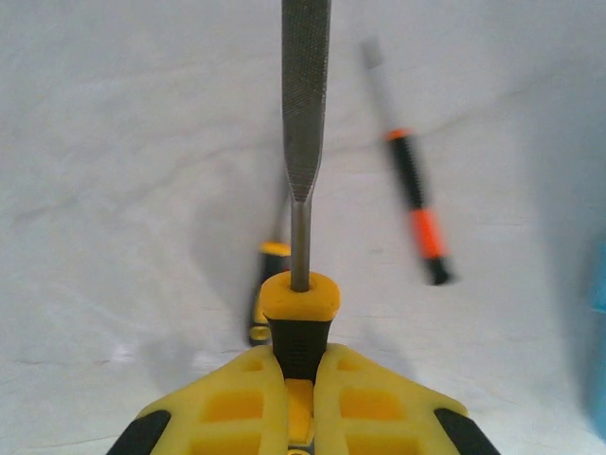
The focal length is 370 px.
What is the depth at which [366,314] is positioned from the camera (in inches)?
9.04

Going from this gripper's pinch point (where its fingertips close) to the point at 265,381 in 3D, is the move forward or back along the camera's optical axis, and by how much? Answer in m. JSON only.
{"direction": "back", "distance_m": 0.020}

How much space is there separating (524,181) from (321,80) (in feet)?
0.705

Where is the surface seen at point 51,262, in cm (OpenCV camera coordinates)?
(-13.1, 1.8, 19.6)

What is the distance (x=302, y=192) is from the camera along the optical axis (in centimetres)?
7.3

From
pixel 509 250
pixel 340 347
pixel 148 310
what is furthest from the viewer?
pixel 509 250

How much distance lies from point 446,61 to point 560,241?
13.9 cm

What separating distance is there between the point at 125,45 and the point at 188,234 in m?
0.100

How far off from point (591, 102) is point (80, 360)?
0.341m

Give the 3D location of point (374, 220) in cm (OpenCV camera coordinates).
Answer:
(4.5, -0.5, 21.9)

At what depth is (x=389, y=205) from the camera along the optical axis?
21.9cm

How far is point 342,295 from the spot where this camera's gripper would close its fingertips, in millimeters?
134

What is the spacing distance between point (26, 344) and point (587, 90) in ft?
1.179

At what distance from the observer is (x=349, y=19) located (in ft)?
0.648

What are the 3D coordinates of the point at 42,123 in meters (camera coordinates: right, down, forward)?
(-0.128, -0.052, 0.184)

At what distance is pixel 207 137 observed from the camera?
197mm

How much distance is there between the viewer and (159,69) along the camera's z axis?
188 millimetres

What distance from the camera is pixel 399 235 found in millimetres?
224

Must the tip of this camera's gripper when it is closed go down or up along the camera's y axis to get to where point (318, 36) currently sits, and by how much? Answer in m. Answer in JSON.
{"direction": "up", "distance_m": 0.067}

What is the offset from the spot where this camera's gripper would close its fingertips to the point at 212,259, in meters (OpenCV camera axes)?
(-0.049, -0.018, 0.116)

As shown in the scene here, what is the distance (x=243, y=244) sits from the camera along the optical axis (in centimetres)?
21.0

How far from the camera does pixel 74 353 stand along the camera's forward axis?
0.676ft

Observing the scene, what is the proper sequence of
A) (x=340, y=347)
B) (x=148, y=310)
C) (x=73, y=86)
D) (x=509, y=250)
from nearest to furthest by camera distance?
(x=340, y=347), (x=73, y=86), (x=148, y=310), (x=509, y=250)

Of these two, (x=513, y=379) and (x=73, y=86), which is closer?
(x=73, y=86)

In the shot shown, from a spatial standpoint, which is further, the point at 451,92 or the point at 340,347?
the point at 451,92

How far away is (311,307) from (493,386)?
242mm
